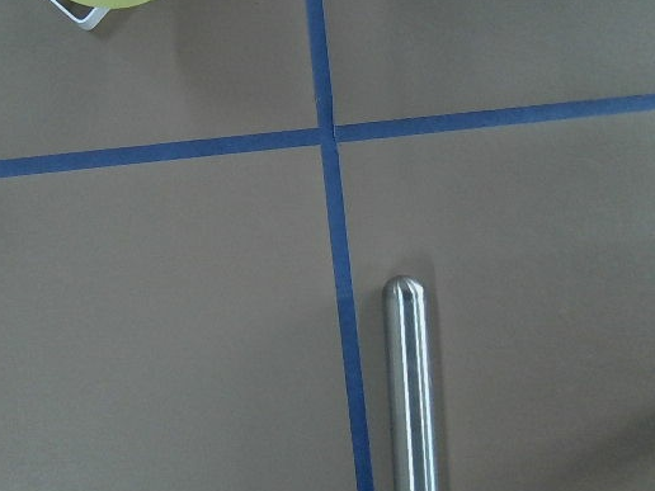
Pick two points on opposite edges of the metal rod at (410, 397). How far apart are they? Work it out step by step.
True size ≈ 2.5 cm
Edge pixels: (390, 399), (433, 396)
Apparent size = sqrt((433 - 390)^2 + (399 - 396)^2) = 43 px
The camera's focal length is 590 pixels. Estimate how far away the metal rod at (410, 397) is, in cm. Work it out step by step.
Distance = focal length * true size / apparent size = 590 * 2.5 / 43 = 34.3 cm
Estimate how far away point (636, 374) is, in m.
0.348
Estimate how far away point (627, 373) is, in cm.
34.7
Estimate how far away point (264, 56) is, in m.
0.332
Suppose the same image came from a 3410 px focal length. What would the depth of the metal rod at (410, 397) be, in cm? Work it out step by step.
Distance = focal length * true size / apparent size = 3410 * 2.5 / 43 = 198.3 cm
